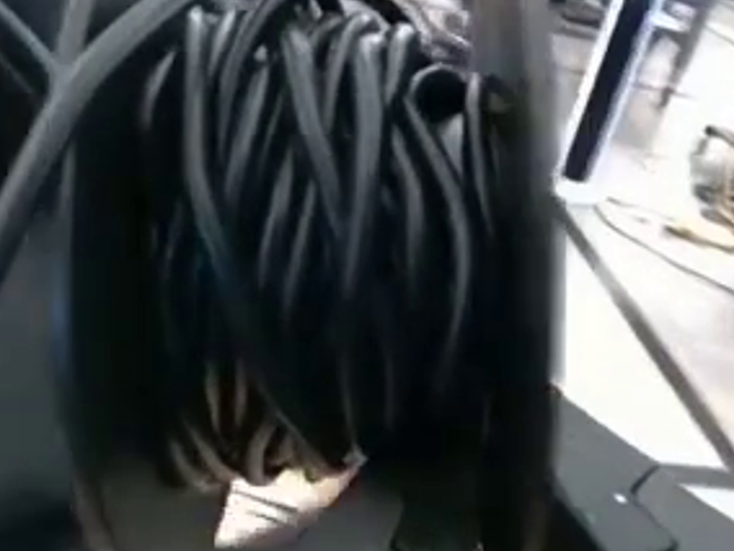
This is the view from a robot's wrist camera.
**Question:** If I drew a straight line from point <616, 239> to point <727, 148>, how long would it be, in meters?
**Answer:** About 1.140 m, straight-line.

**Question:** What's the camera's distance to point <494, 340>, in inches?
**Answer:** Estimated at 3.4 in.

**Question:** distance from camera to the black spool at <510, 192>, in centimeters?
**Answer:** Close to 8.3 cm.

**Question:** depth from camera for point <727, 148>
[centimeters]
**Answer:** I'd say 375.0 cm.

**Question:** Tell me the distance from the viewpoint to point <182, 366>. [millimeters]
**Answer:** Around 96 mm.

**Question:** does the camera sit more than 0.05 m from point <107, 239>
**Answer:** Yep

